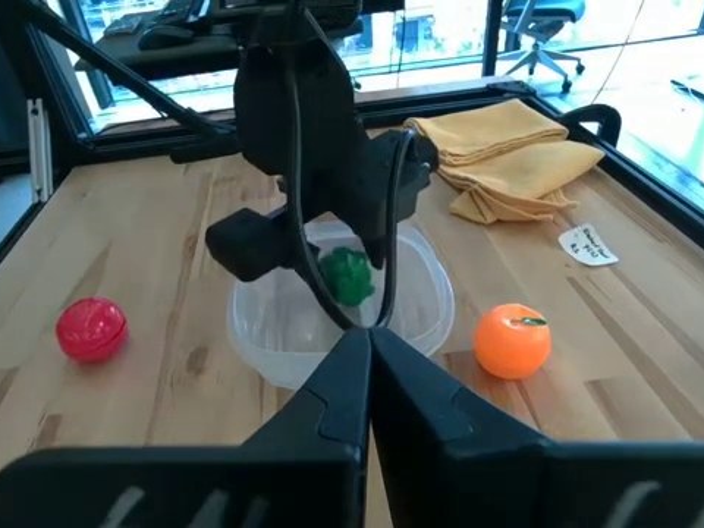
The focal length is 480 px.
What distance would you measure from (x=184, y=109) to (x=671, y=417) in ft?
2.299

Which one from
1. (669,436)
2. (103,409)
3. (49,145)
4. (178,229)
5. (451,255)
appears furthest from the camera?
(49,145)

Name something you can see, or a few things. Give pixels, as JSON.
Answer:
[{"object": "tub", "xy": [414, 317]}]

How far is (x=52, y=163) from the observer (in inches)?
26.33

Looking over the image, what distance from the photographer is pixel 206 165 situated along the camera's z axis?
0.687 m

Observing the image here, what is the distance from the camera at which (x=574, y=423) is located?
0.325 m

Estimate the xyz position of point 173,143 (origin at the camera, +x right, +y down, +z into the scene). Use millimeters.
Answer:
(-279, -189, 723)

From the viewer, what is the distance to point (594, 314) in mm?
406

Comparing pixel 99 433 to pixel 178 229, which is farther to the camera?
pixel 178 229

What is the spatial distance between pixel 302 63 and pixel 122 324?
0.269 m

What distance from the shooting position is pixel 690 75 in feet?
11.857

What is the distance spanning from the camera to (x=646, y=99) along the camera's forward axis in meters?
3.418

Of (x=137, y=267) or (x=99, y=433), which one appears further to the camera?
(x=137, y=267)

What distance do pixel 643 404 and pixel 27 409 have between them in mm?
452

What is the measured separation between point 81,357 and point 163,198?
0.295 metres

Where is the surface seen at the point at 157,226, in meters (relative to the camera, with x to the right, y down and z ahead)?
(-0.235, -0.045, 0.557)

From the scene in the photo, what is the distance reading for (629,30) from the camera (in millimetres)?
3566

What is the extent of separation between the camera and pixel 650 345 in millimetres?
378
